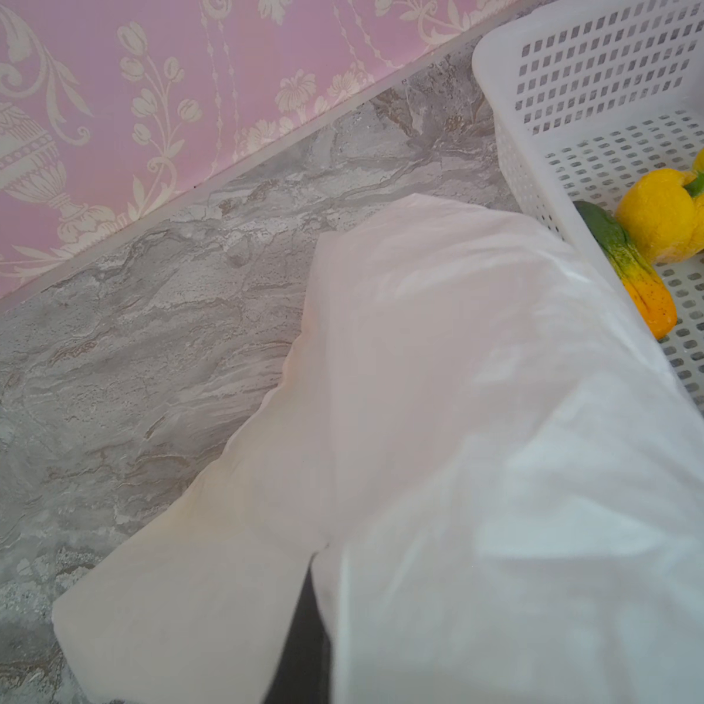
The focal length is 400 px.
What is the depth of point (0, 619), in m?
0.323
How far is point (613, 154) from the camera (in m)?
0.373
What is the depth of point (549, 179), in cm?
26.1
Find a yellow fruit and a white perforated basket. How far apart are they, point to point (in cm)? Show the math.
Yellow fruit: at (673, 209), depth ≈ 28.1 cm
White perforated basket: at (615, 84), depth ≈ 36.1 cm
Offset in the image plane ≈ 13.4 cm
Depth offset = 36.1 - 28.1 = 8.0 cm
Total distance = √(offset in the image plane² + depth offset²) = √(13.4² + 8.0²) = 15.6 cm
